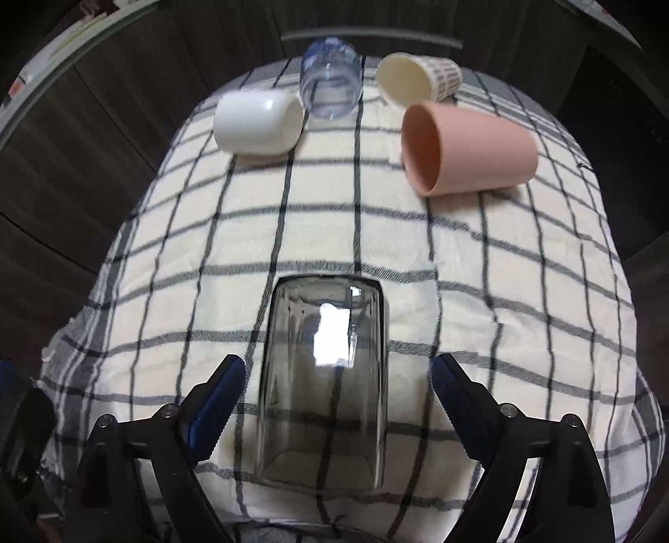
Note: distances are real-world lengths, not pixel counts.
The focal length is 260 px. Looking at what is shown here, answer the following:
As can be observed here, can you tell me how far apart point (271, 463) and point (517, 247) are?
24.0cm

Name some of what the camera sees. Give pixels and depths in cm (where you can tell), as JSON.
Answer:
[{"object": "clear bottle-like cup", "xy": [330, 84]}, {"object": "pink cup", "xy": [468, 150], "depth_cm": 13.4}, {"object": "checked cloth", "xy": [376, 233], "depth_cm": 18.3}, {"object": "cream paper cup", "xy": [413, 79], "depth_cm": 18.6}, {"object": "white cup", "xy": [257, 123], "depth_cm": 17.1}, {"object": "smoky clear glass cup", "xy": [324, 384]}]

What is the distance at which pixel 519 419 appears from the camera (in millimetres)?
60

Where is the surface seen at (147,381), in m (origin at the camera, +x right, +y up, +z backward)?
(-0.157, -0.079, -0.159)

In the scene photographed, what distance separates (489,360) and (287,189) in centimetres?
20.3

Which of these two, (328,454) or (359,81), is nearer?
(328,454)

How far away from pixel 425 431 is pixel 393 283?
3.94 inches

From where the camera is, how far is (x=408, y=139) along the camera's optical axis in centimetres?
18.6

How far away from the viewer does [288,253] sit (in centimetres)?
18.4

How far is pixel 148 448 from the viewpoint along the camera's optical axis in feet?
0.160

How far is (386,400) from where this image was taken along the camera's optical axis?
0.142 meters

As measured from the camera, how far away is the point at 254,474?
0.433ft

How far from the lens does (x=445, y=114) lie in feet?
0.421

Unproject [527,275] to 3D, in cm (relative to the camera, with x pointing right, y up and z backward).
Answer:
(14.8, 0.8, -16.1)

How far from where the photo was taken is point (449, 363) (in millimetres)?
98

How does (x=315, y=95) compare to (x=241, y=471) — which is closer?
(x=241, y=471)

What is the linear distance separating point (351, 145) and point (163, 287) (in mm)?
213
